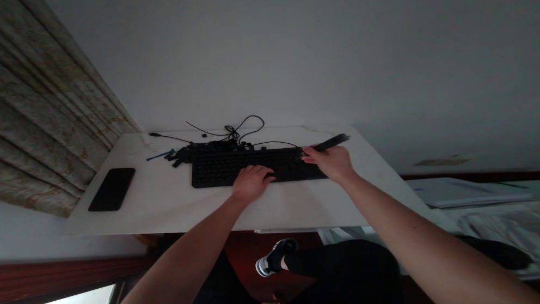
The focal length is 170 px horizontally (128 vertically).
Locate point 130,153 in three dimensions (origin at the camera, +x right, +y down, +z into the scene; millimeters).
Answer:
(-452, 5, 462)

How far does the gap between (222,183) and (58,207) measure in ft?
1.37

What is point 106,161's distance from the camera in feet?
1.39

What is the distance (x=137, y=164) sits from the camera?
0.44 meters

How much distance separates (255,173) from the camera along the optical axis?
1.424 ft

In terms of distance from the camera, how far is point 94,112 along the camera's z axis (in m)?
0.37

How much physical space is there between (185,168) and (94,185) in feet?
0.85

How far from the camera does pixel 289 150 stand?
57.8cm

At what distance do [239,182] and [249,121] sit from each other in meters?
0.32

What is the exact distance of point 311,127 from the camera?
66.4 cm

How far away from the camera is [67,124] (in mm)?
287

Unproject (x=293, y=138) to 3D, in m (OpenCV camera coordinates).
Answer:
(0.073, -0.062, 0.618)

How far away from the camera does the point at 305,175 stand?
507 mm

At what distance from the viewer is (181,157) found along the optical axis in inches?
19.33

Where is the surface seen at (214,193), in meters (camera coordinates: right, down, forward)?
(-0.151, 0.148, 0.437)

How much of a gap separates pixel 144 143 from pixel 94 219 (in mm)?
313
